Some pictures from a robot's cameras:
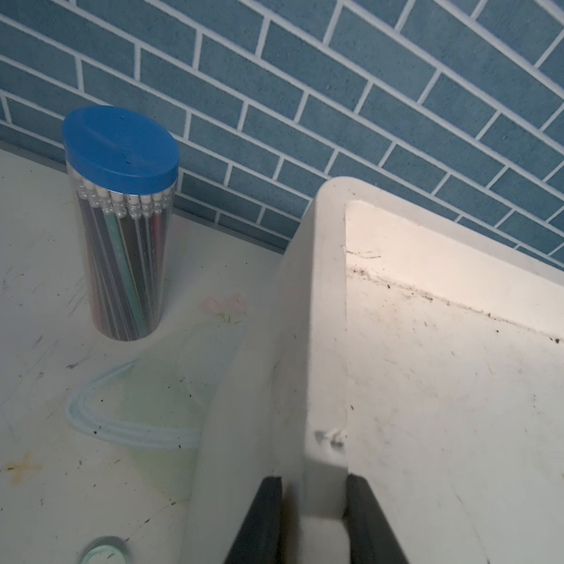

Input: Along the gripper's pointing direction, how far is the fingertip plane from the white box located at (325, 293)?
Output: Estimated 3.9 centimetres.
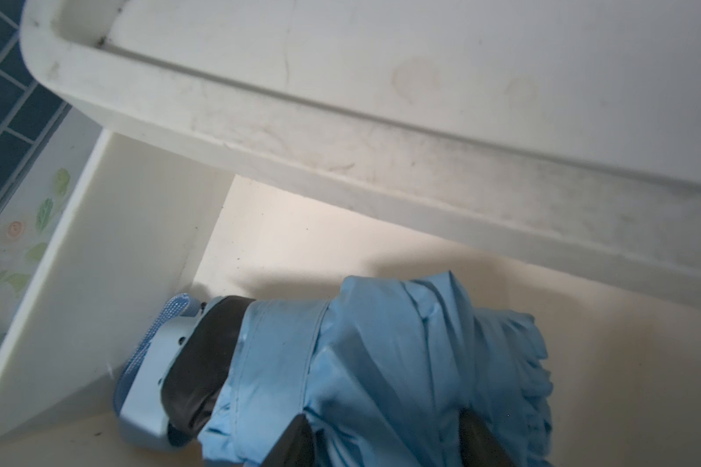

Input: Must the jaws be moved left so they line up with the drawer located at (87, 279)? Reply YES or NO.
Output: YES
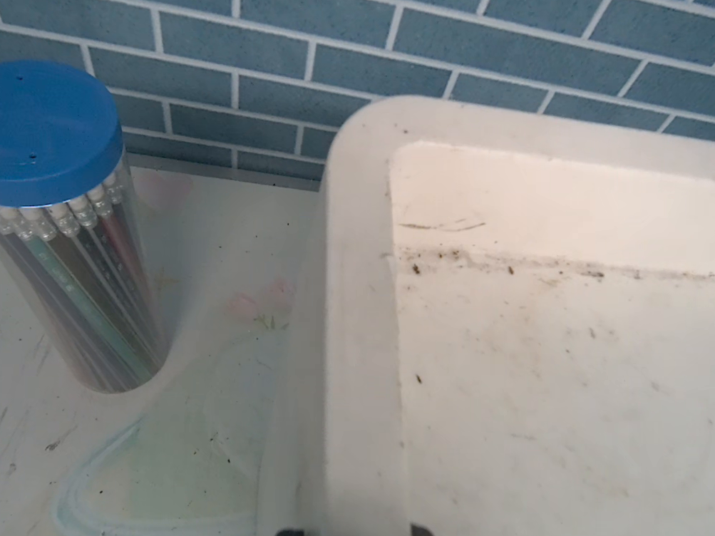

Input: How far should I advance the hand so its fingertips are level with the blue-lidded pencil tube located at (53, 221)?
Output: 12.1 centimetres in the pointing direction.
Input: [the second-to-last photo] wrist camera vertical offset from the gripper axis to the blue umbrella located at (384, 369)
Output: Nudge it 2.0 centimetres up.
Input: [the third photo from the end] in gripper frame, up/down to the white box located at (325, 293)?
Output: That's 4.0 centimetres up, gripper frame.
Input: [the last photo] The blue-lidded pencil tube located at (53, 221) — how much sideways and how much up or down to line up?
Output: Go 12.2 centimetres to the left and 1.4 centimetres up.
